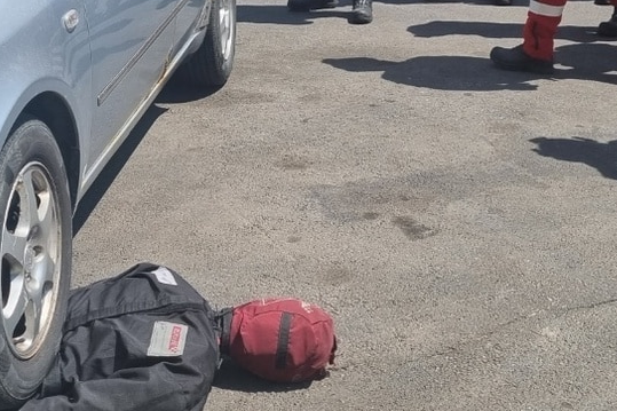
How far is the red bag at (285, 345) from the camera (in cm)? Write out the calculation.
Opposite edges: (220, 343), (336, 343)
Physical span ~ 32.3 cm
Apparent span = 336 - 220 = 116 px
Focal length ~ 1260 px
Distance = focal length * physical span / apparent span = 1260 * 32.3 / 116 = 350.8 cm
